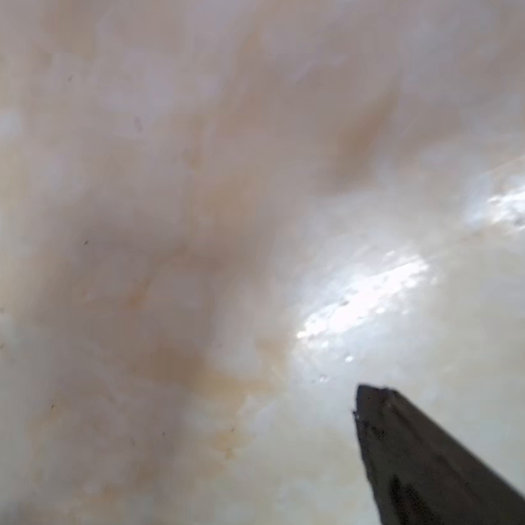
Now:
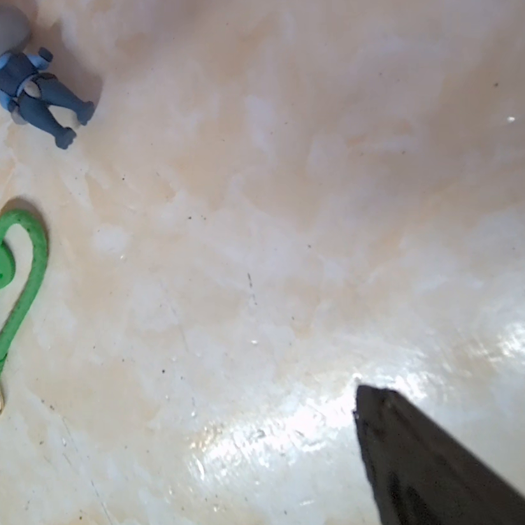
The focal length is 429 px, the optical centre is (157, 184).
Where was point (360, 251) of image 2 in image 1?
[228, 61]
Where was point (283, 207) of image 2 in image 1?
[150, 37]
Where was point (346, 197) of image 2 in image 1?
[204, 7]
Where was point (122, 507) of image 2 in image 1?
[83, 385]
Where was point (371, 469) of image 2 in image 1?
on the gripper
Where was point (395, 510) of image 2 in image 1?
on the gripper
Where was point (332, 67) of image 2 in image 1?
out of view
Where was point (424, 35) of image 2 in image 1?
out of view
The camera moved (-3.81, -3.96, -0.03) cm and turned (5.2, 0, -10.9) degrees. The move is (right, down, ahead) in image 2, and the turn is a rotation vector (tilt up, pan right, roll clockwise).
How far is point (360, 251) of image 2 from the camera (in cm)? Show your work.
In image 1: (228, 61)
Lens distortion: small, but non-square pixels can throw off triangulation
Depth: about 13.9 cm
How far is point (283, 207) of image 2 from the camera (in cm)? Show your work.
In image 1: (150, 37)
Lens distortion: small, but non-square pixels can throw off triangulation
Depth: about 14.7 cm
